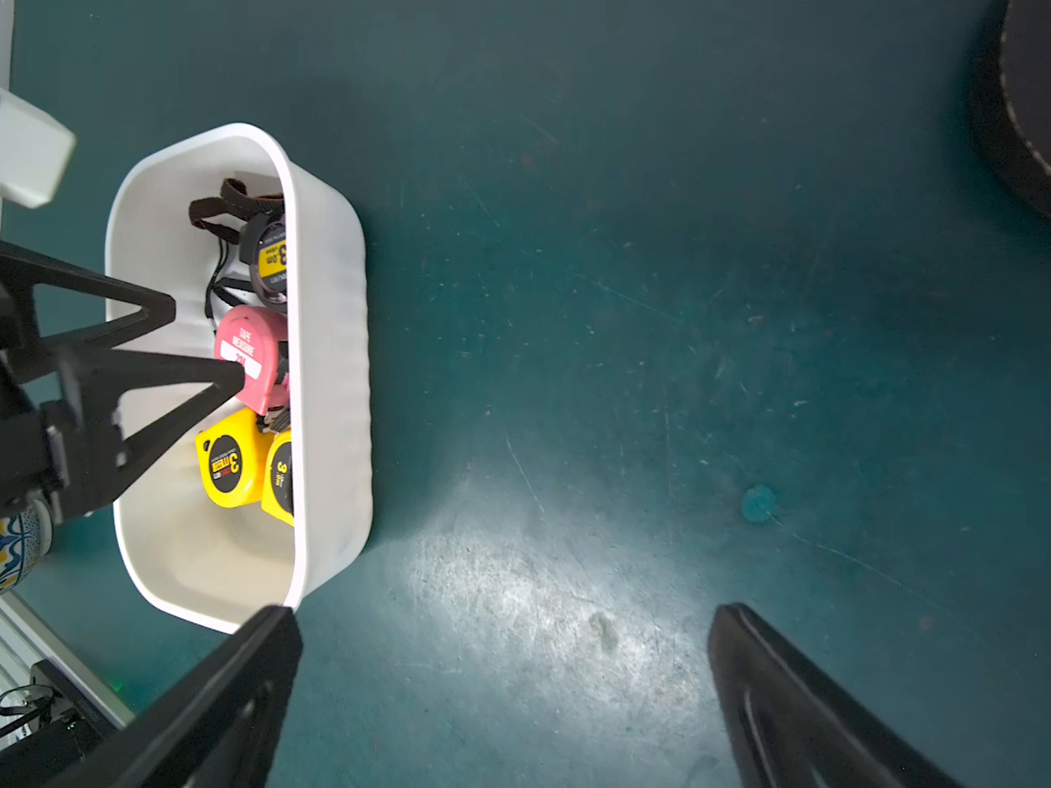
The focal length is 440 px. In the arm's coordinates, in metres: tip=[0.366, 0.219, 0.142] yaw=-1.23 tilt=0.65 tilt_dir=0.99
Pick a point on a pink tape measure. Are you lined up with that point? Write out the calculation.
Pink tape measure: pixel (250, 340)
Where the gripper would land, going straight down: (613, 511)
Gap right in the image ≈ -0.216 m
Gap up in the image ≈ 0.084 m
Image right, in the arm's axes = (cos(yaw), sin(yaw)) = (cos(-1.23), sin(-1.23)) = (0.334, -0.942)
Image up, in the arm's axes = (-sin(yaw), cos(yaw)) = (0.942, 0.334)
Move = gap right × image right + gap up × image up = -0.216 × (0.334, -0.942) + 0.084 × (0.942, 0.334) = (0.007, 0.232) m
Goal = tip + move = (0.366, 0.219) + (0.007, 0.232) = (0.373, 0.451) m
Length of the move = √(0.007² + 0.232²) = 0.232 m
Lined up (within 0.02 m)? 0.232 ≥ 0.02, so no
